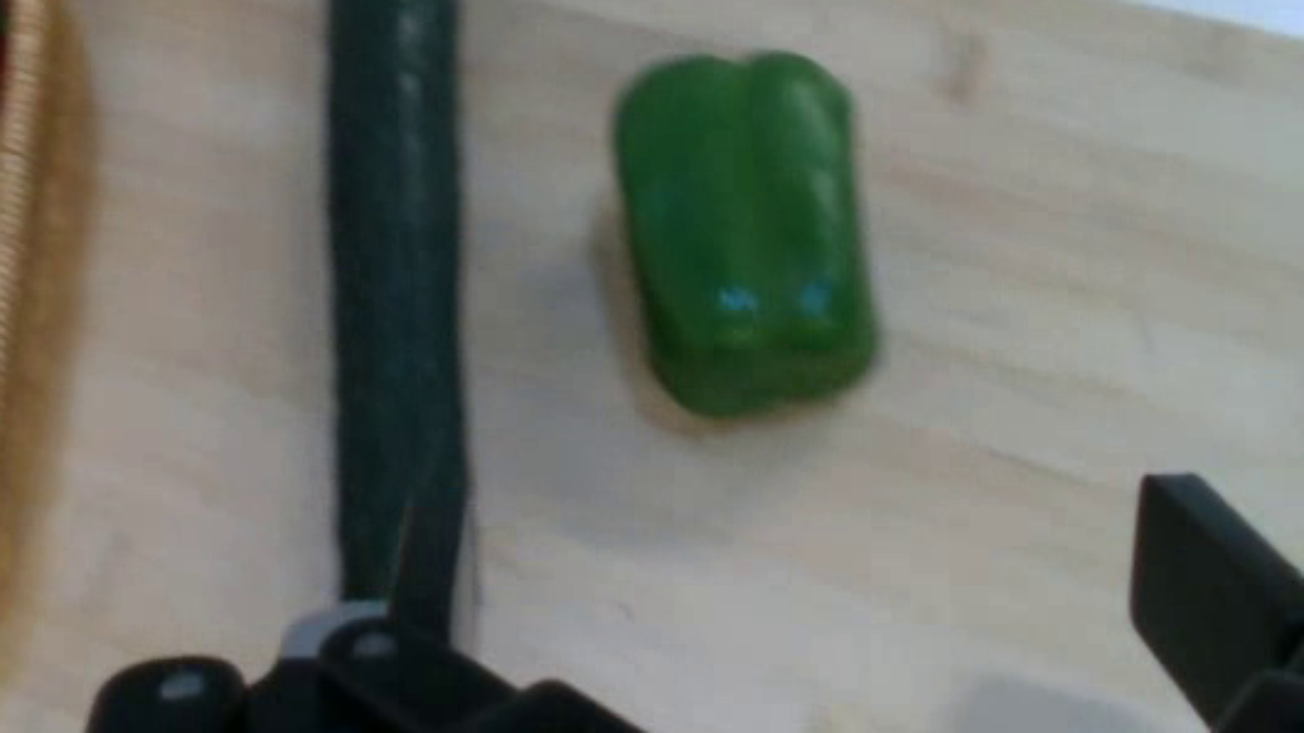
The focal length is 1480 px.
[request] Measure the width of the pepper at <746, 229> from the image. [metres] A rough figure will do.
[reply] About 0.06 m.
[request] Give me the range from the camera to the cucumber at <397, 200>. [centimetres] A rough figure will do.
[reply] About 40 cm.
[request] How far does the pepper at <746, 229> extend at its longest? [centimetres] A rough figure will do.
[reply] About 9 cm.
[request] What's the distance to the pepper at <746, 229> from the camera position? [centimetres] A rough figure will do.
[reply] About 35 cm.
